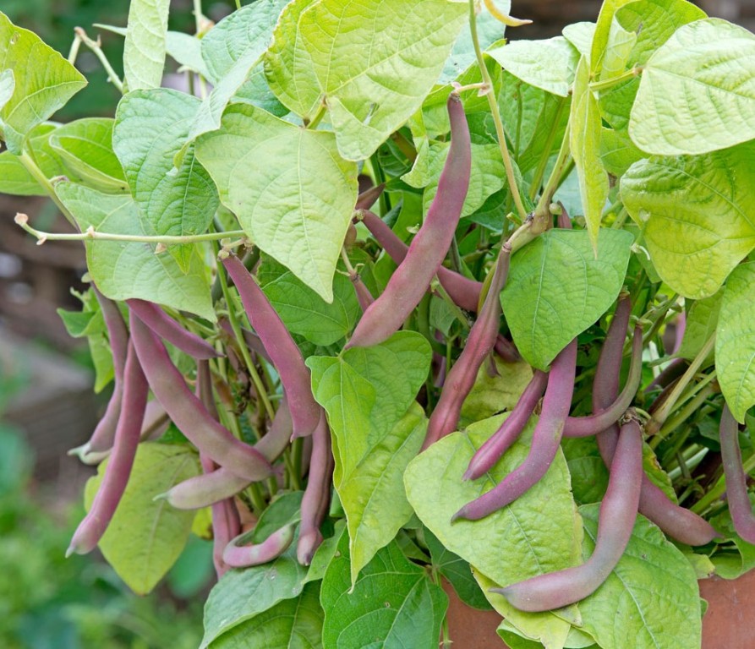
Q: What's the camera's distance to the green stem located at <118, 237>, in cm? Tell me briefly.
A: Approximately 53.3 cm.
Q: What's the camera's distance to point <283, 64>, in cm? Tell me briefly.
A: Approximately 50.9 cm.
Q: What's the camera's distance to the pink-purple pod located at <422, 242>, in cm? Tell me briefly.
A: Approximately 52.9 cm.
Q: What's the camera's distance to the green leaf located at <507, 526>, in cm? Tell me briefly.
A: Approximately 53.4 cm.
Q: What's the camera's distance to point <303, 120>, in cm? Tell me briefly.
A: Approximately 52.0 cm.
